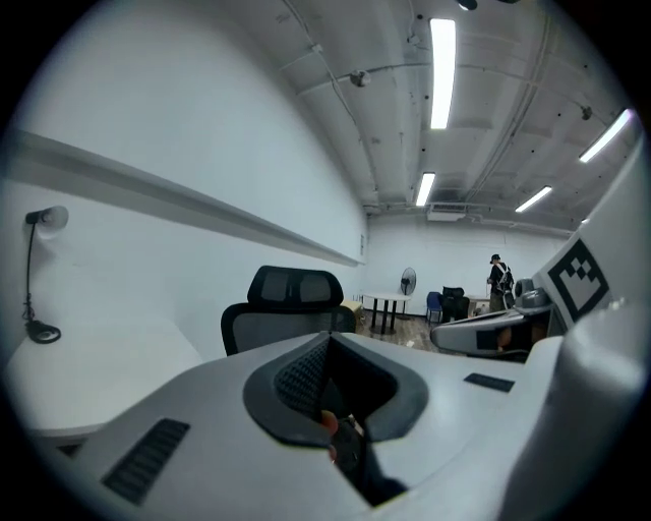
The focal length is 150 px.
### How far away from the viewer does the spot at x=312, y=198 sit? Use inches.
approximately 64.6 in

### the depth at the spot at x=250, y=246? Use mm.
approximately 1103 mm

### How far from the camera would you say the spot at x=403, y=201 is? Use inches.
approximately 145.3 in

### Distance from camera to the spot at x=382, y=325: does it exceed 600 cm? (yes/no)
no

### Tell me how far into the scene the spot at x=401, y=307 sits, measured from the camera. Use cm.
approximately 391.6 cm

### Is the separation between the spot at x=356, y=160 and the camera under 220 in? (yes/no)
yes

